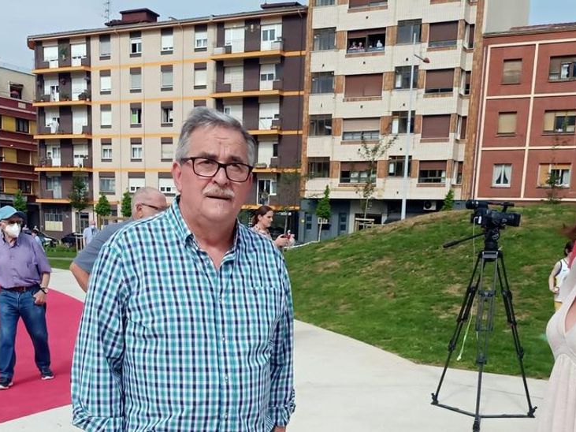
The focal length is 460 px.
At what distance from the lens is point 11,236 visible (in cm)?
465

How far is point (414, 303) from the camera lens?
8743 millimetres

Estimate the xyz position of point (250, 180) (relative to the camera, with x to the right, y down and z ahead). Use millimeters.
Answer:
(-135, -129, 1666)

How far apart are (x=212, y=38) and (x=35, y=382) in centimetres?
2910

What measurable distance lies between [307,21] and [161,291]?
2948cm

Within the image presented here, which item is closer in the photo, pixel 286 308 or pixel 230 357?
pixel 230 357

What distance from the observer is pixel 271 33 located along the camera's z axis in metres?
29.2

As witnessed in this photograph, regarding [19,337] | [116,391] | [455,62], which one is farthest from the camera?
[455,62]

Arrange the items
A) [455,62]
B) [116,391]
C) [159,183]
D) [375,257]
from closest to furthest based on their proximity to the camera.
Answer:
1. [116,391]
2. [375,257]
3. [455,62]
4. [159,183]

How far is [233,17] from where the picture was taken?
97.2 feet

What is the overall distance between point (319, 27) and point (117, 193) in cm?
1780

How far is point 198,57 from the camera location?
101 ft

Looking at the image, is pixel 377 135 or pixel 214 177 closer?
pixel 214 177

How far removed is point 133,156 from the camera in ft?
106

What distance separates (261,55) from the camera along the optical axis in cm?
2918

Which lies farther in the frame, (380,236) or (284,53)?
(284,53)

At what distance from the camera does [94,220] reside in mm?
33394

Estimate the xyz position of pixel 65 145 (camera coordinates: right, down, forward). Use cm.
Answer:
(-1661, -526, 3402)

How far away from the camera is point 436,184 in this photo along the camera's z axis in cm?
2658

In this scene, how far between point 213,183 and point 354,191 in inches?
1054

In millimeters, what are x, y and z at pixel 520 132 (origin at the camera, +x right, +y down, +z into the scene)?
(12633, -4531, 25808)

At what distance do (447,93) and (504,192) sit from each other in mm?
6394

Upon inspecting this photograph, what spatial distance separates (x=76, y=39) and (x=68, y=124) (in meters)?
6.13
